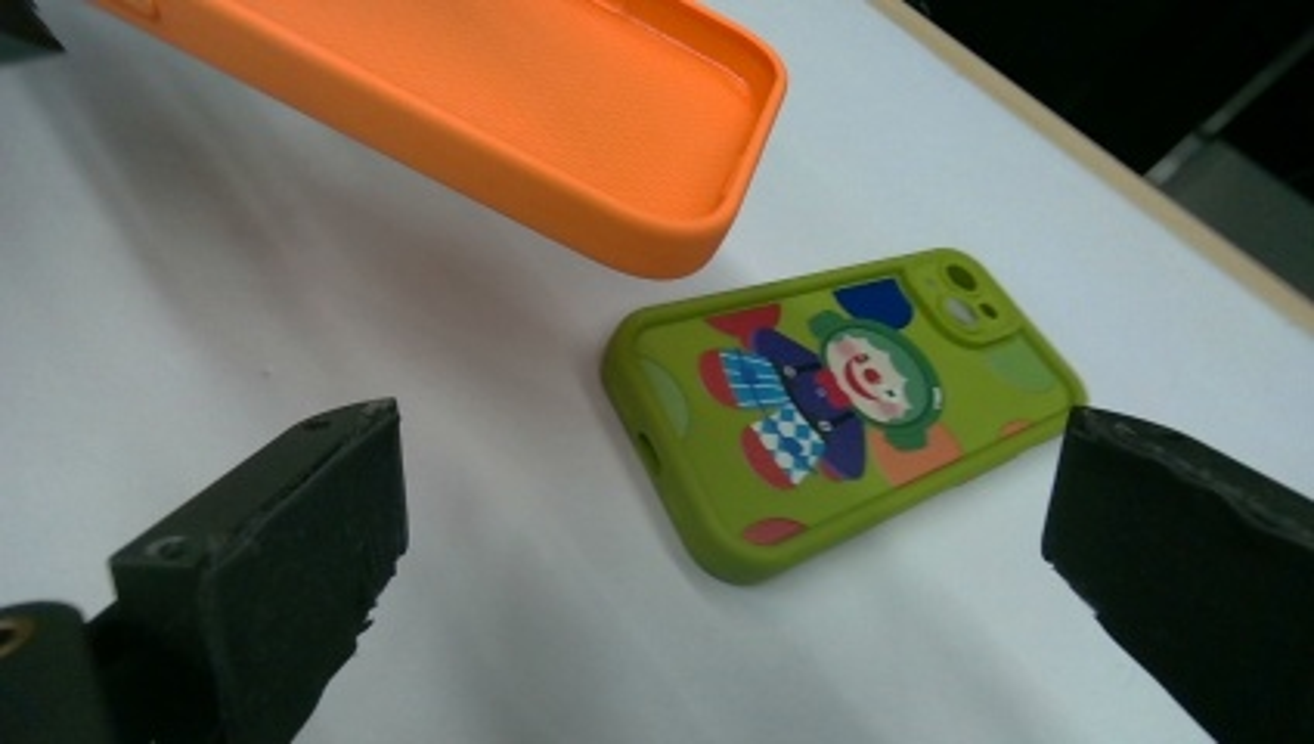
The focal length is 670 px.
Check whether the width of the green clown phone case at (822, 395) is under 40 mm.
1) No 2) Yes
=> 1) No
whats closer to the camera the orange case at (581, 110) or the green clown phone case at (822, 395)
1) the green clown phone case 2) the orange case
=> 2) the orange case
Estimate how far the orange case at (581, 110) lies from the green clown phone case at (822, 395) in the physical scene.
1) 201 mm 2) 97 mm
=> 2) 97 mm
